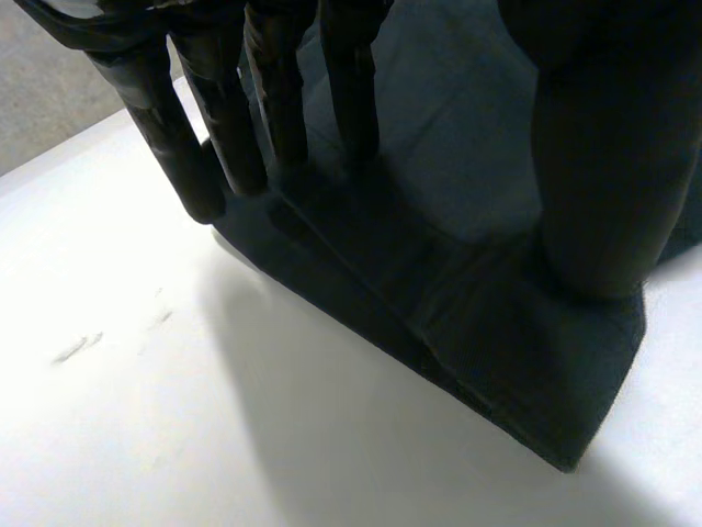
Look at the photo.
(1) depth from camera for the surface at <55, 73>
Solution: 60.0 cm
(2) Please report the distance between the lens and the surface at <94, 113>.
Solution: 64.2 cm
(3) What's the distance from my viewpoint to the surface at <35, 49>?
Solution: 58.0 cm
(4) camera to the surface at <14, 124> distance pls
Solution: 60.6 cm
